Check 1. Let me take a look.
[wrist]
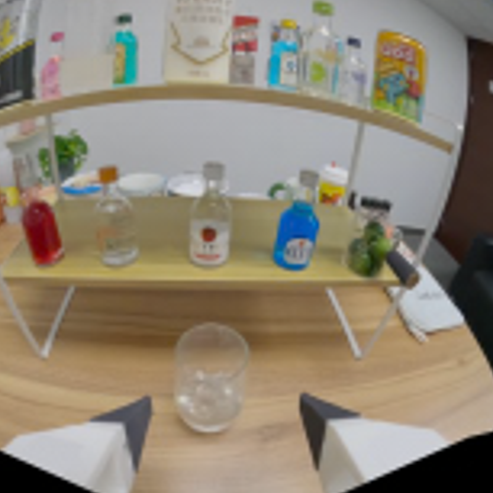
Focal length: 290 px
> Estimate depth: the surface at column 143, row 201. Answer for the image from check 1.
0.39 meters.
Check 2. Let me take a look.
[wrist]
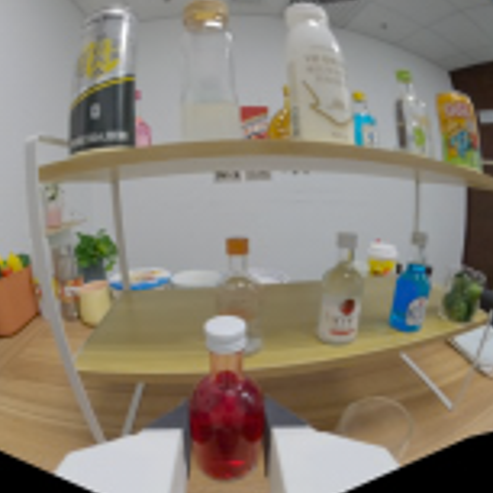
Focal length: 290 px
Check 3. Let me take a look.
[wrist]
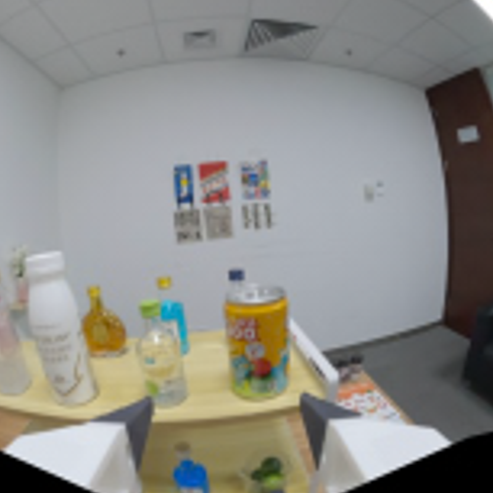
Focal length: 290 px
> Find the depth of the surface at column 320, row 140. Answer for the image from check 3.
2.10 meters.
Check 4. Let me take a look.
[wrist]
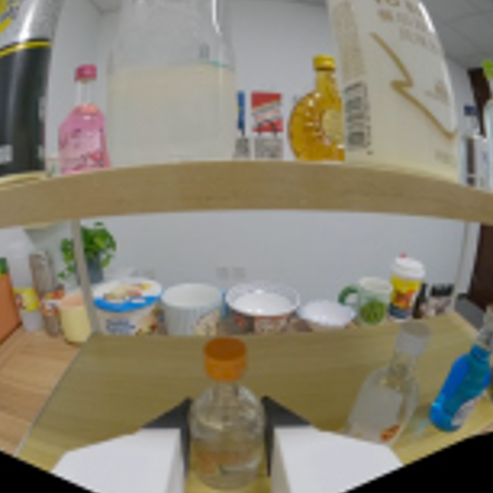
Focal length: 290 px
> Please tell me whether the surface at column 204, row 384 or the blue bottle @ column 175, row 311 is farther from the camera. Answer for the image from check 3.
The blue bottle @ column 175, row 311.
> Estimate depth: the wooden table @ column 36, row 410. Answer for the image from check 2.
0.28 meters.
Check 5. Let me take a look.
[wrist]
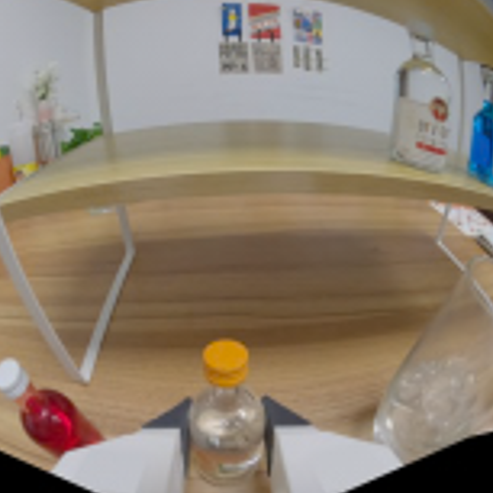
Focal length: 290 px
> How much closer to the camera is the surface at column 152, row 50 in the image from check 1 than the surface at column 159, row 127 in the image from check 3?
0.42 meters.
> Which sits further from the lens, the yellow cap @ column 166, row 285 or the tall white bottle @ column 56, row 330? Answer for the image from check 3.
The yellow cap.
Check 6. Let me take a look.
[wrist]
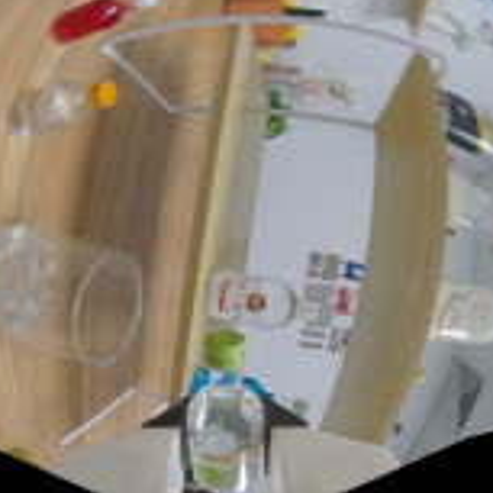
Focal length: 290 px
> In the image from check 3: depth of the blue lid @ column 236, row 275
0.33 meters.
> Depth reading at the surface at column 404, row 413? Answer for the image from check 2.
0.17 meters.
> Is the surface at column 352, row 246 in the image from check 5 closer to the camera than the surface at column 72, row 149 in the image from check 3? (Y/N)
Y.
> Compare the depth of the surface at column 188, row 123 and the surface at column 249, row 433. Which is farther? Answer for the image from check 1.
The surface at column 188, row 123.
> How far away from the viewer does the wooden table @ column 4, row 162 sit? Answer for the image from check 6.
0.15 meters.
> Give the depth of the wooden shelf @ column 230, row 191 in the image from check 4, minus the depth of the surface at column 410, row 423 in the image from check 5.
-0.04 meters.
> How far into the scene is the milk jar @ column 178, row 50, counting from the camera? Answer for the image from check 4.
0.07 meters.
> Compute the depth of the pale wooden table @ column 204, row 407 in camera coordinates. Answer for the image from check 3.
0.22 meters.
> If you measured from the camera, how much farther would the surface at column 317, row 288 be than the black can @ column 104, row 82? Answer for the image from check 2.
0.22 meters.
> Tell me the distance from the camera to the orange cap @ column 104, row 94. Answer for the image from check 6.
0.14 meters.
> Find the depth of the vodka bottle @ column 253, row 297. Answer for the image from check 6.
0.20 meters.
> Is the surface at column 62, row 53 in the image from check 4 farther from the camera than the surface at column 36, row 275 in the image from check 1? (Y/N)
Y.
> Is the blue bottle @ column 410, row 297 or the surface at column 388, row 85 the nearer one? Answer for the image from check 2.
The blue bottle @ column 410, row 297.
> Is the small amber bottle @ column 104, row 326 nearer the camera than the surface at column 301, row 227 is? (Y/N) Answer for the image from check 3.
Y.
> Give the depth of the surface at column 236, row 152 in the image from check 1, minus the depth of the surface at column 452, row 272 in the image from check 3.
-0.35 meters.
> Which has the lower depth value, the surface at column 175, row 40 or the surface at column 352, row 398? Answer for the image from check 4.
The surface at column 175, row 40.
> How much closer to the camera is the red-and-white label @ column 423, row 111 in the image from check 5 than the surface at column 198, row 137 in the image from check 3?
1.84 meters.
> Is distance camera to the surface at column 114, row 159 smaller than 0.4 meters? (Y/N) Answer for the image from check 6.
Y.
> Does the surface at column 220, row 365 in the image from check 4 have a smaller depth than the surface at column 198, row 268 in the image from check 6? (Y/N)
Y.
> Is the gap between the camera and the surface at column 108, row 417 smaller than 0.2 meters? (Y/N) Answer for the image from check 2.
N.
